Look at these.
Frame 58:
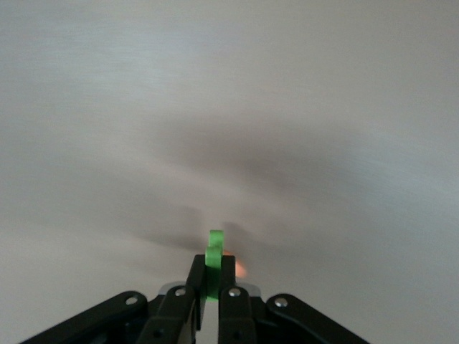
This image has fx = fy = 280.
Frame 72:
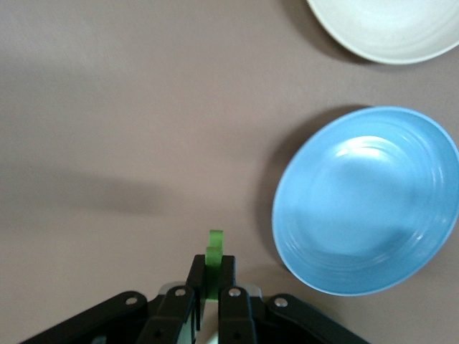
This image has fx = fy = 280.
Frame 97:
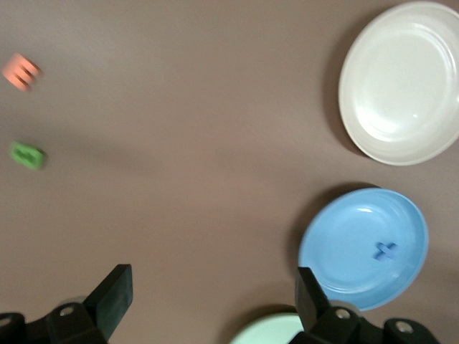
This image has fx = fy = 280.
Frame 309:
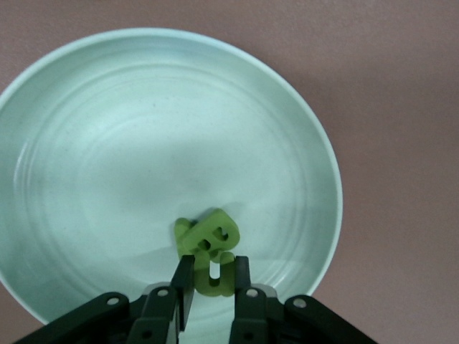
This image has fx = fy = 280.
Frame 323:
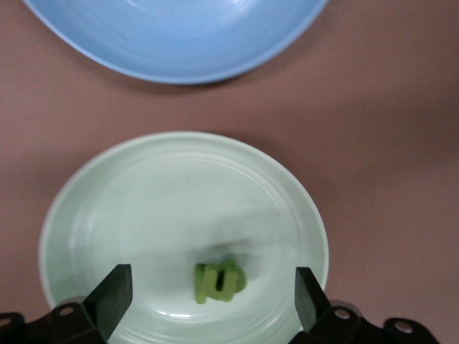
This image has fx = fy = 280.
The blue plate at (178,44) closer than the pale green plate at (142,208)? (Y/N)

Y

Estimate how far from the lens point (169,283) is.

8 inches

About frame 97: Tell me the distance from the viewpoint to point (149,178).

14 inches

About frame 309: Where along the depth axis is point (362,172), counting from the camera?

7 inches

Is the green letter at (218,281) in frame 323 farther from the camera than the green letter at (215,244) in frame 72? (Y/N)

Y

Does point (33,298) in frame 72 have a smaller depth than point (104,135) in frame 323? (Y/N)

N

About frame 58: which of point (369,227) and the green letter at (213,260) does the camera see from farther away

point (369,227)

